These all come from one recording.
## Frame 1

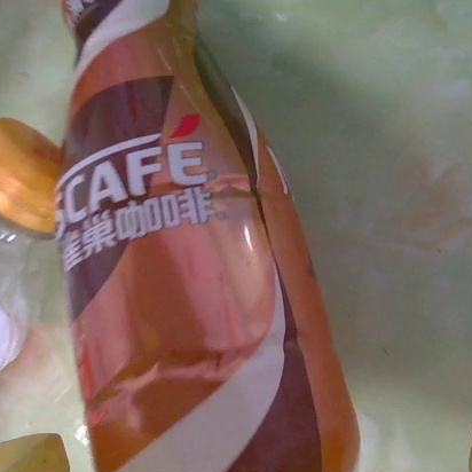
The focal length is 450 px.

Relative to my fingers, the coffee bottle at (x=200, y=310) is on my left.
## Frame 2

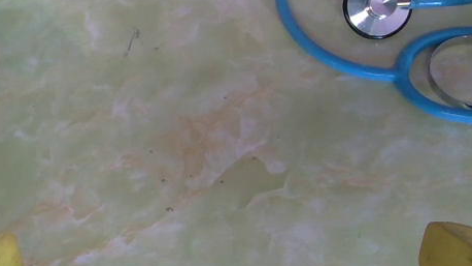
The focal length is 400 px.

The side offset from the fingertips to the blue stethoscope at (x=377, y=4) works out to 10.7 centimetres right.
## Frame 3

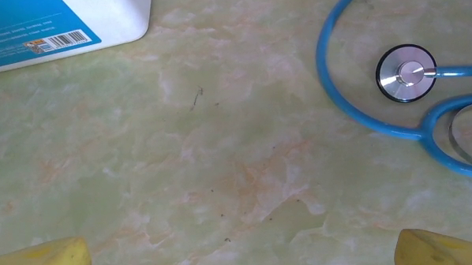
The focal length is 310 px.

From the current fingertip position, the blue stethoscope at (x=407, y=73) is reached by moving 13.1 centimetres right, 1.2 centimetres up and 16.3 centimetres forward.
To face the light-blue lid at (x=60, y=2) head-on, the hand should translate 16.5 centimetres left and 6.0 centimetres up.
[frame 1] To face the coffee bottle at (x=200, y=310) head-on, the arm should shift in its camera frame up.
